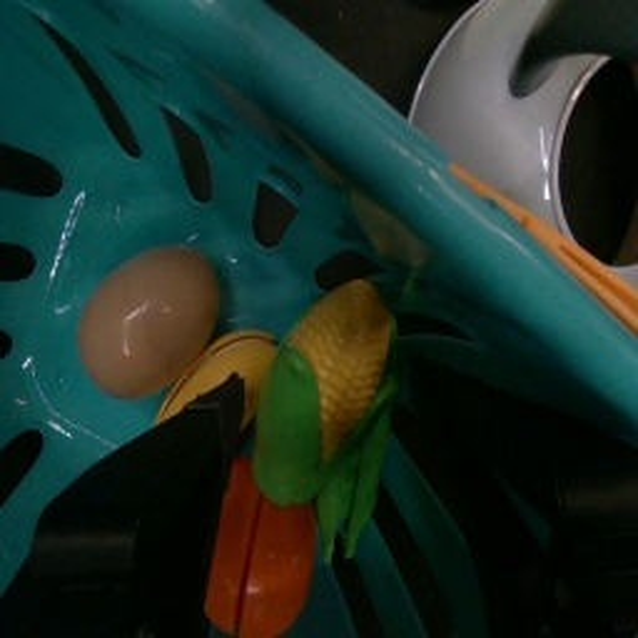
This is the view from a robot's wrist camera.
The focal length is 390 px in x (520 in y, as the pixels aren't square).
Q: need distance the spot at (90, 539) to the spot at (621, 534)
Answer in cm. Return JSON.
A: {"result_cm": 9.6}
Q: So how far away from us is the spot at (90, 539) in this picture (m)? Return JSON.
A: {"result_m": 0.069}
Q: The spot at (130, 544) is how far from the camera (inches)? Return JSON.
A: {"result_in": 2.7}
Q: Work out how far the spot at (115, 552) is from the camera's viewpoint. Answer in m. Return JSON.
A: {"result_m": 0.068}
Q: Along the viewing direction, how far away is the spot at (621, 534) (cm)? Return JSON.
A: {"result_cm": 7.1}
